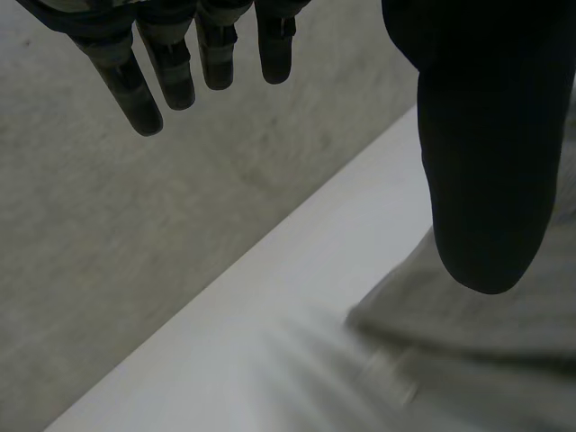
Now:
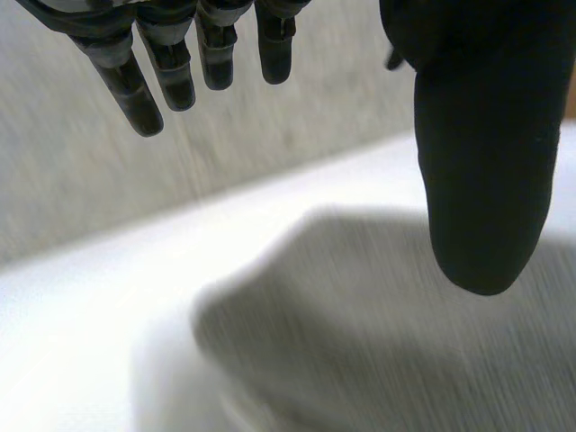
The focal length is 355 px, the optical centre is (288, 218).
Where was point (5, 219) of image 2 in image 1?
[121, 306]
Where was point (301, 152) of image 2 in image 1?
[342, 148]
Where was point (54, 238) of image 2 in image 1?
[164, 308]
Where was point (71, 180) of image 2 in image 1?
[160, 253]
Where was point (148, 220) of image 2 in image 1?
[235, 262]
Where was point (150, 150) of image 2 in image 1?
[213, 200]
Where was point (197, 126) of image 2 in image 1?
[244, 163]
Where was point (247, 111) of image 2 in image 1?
[281, 131]
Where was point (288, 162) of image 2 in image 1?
[334, 162]
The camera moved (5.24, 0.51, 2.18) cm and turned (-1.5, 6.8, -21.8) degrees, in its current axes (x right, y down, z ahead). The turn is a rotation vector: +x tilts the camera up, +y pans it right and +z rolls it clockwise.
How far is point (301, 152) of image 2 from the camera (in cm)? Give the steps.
Match in image 1: (342, 148)
Lens distortion: small
With the camera's turn undone = (342, 148) rotated by (1.5, -6.8, 21.8) degrees = (324, 157)
Disparity in x = 324 − 301 = 23 px
Pixels from centre = 324 − 288 = 36 px
Depth = (focal length × move right − pixels from centre × move ahead) ÷ disparity = (355 × 5.24 − 36 × 2.18) ÷ 23 = (1860.2 − 78.48) ÷ 23 = 1781.72 ÷ 23 = 77.5 cm
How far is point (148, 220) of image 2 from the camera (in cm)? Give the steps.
Match in image 1: (235, 262)
Lens distortion: small
With the camera's turn undone = (235, 262) rotated by (1.5, -6.8, 21.8) degrees = (181, 222)
Disparity in x = 181 − 148 = 33 px
Pixels from centre = 181 − 288 = -107 px
Depth = (focal length × move right − pixels from centre × move ahead) ÷ disparity = (355 × 5.24 − (-107) × 2.18) ÷ 33 = (1860.2 − (-233.26)) ÷ 33 = 2093.46 ÷ 33 = 63.4 cm
